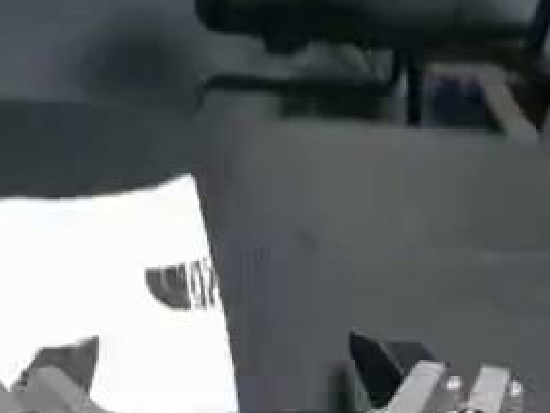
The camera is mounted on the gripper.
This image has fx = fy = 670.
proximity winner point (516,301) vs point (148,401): Point (148,401)
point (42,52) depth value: 84.9 inches
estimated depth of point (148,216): 11.0 inches
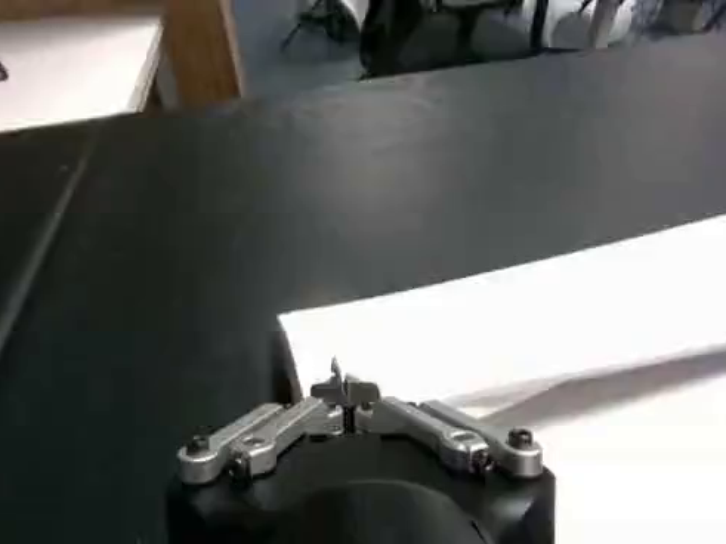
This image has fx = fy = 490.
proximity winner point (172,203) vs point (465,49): Point (172,203)
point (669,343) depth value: 9.9 inches
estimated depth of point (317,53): 124.1 inches
